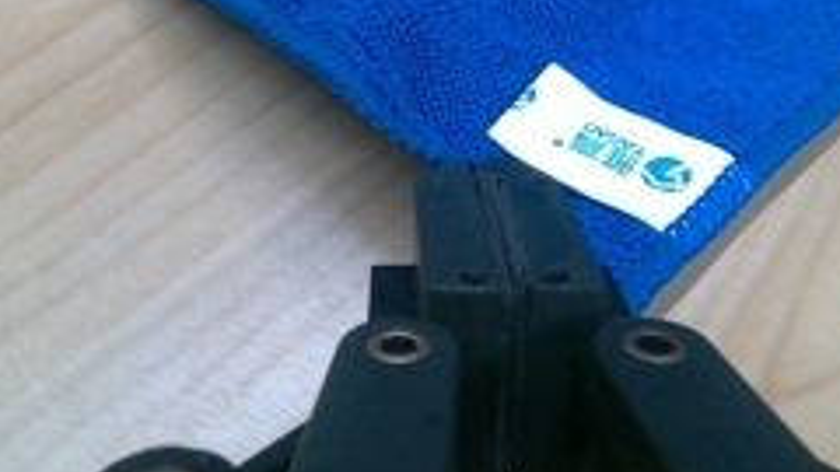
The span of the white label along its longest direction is 0.033 metres.
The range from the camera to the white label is 0.120 metres.
